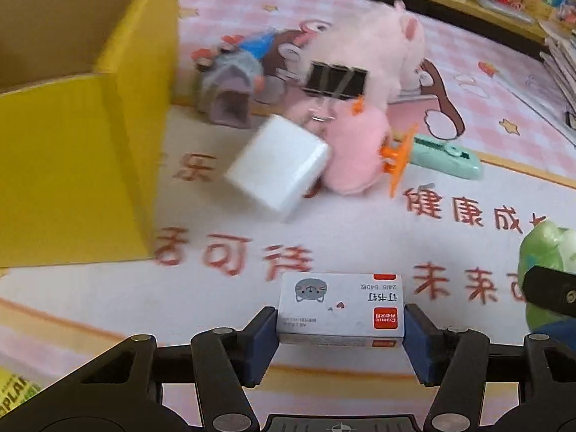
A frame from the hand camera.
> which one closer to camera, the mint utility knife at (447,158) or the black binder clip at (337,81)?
black binder clip
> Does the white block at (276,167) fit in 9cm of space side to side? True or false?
True.
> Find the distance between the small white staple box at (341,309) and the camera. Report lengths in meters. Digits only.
0.145
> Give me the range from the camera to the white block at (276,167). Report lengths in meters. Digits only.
0.208
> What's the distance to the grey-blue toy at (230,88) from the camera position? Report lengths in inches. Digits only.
9.5
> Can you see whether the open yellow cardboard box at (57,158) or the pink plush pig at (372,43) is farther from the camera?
pink plush pig
